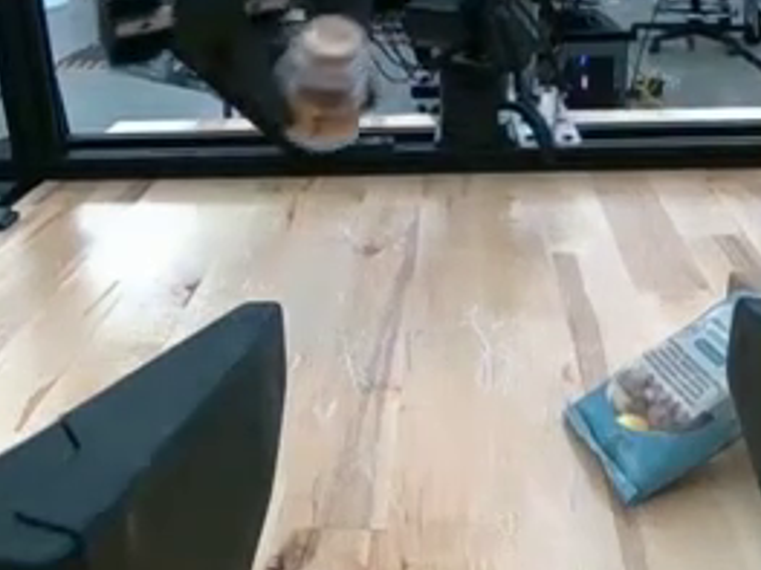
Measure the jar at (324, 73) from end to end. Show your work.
Actual size ≈ 7.0 cm
Opposite edges: (324, 15), (324, 151)
Size in pixels = 151 − 15 = 136 px
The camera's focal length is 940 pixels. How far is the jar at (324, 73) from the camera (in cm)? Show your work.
Distance = focal length × actual size / size in pixels = 940 × 7.0 / 136 = 48.4 cm
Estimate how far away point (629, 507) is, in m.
0.39
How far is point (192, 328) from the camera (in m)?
0.55
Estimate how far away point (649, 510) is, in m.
0.38
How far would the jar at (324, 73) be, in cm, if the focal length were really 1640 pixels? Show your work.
Distance = focal length × actual size / size in pixels = 1640 × 7.0 / 136 = 84.4 cm
